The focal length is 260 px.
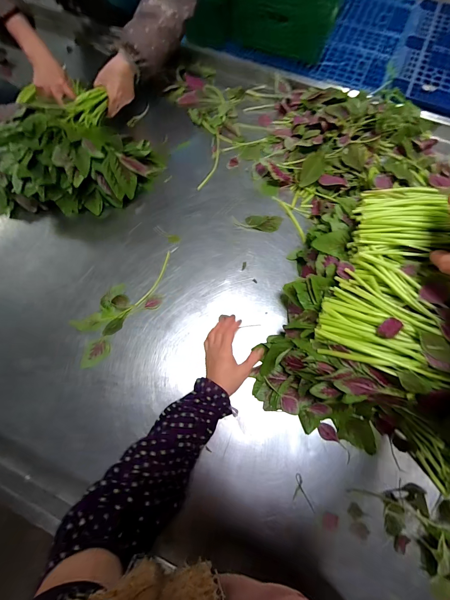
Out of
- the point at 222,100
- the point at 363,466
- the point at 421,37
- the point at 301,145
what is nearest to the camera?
the point at 363,466

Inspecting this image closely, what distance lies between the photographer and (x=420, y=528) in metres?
0.430

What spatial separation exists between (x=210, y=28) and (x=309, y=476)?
220.7 cm

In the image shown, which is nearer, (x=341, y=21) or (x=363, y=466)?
(x=363, y=466)

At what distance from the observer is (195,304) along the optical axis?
0.556 m

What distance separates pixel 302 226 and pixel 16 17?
823mm

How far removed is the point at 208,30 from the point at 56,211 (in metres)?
1.676

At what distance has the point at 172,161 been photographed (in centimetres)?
66.0

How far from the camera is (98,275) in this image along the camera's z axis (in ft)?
1.922

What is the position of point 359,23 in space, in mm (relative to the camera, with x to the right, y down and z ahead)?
(855, -1755, 1670)

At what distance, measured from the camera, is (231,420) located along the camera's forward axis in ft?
1.595

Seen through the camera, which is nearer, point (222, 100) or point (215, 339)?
point (215, 339)

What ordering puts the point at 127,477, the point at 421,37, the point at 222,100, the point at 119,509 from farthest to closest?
the point at 421,37
the point at 222,100
the point at 127,477
the point at 119,509

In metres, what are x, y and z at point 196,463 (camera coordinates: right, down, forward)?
(-0.049, 0.285, 0.459)

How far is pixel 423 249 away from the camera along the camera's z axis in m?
0.404

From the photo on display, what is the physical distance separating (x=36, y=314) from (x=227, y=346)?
0.444m

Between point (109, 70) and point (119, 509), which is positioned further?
point (109, 70)

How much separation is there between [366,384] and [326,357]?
0.065 meters

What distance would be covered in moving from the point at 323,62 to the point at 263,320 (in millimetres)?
1907

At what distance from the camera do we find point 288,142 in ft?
2.124

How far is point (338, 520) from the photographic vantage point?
1.435 feet

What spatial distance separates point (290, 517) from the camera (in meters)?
0.442

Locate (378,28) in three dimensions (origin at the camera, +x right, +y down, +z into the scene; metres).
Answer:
(0.971, -1.721, 1.668)
